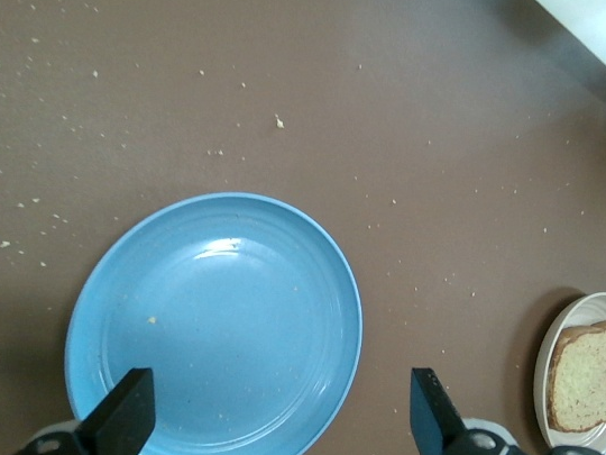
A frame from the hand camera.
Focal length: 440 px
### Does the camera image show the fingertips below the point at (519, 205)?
Yes.

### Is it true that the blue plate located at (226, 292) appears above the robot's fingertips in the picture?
Yes.

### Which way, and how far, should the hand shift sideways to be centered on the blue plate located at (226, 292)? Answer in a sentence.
Taken left-right from the claw, the blue plate located at (226, 292) is located 4.9 centimeters left.

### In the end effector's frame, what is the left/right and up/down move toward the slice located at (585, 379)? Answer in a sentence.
To line the gripper up with the slice located at (585, 379), it should move 30.5 centimeters right and 14.3 centimeters down.

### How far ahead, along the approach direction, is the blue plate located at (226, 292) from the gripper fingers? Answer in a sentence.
In the gripper's forward direction, the gap from the tips to the blue plate located at (226, 292) measures 13.9 centimeters.

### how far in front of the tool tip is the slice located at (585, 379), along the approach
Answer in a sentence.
The forward offset of the slice located at (585, 379) from the gripper's fingertips along the approach axis is 29.0 centimeters.

